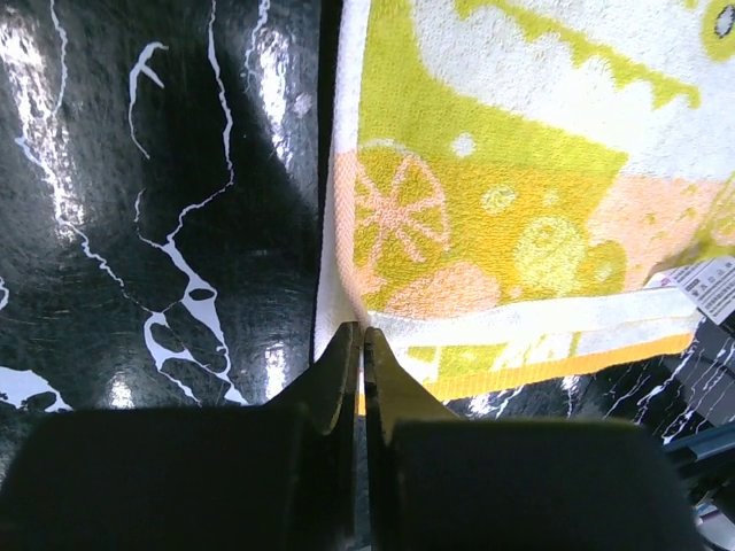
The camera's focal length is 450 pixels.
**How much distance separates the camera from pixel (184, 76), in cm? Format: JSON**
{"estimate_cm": 10.9}

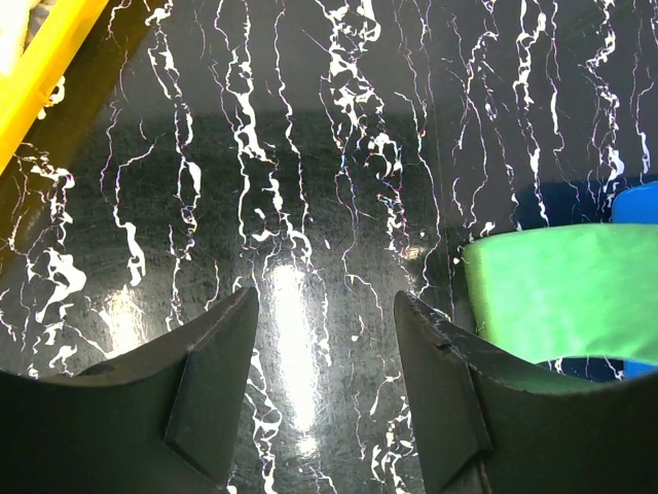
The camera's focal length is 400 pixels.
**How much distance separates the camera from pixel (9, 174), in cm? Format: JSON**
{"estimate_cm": 30.7}

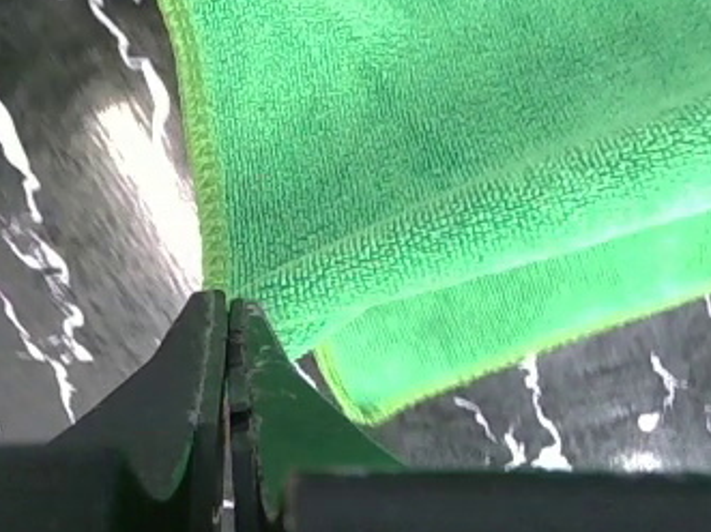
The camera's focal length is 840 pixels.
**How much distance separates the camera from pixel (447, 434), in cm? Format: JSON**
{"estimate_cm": 26.5}

